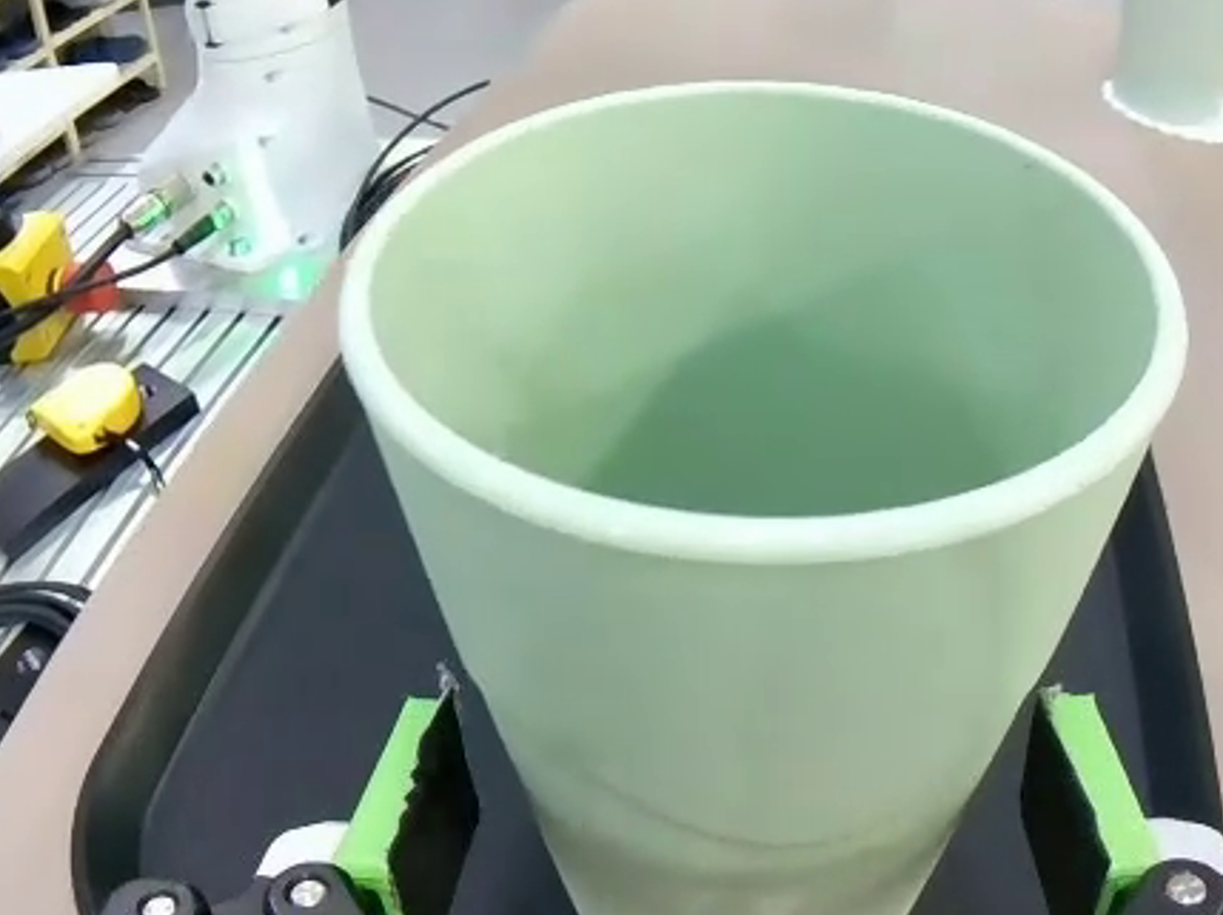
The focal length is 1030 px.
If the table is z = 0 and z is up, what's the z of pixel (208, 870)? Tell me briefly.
Its height is 0.000 meters.
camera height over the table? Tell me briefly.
The camera is at 0.213 meters.
